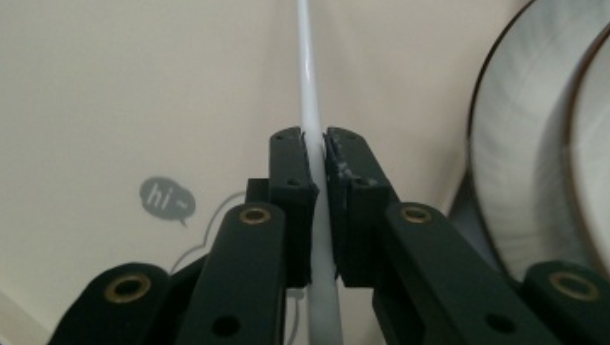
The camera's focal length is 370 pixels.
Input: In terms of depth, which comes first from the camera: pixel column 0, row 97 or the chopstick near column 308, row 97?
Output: The chopstick near column 308, row 97.
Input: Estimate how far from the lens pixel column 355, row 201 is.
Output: Roughly 8cm.
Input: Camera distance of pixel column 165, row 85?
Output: Roughly 19cm.
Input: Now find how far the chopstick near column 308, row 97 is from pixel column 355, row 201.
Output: Roughly 7cm.
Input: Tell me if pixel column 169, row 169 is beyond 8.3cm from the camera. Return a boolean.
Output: True
